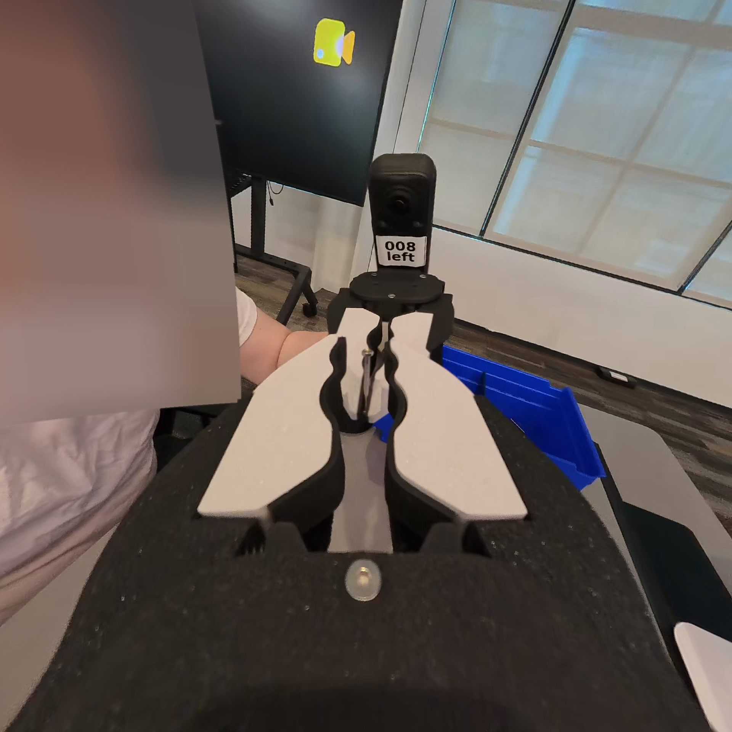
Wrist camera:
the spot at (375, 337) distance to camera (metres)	0.21
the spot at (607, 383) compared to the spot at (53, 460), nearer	spot at (53, 460)
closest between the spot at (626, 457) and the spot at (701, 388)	spot at (626, 457)
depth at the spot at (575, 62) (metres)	2.02
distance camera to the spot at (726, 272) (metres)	2.24
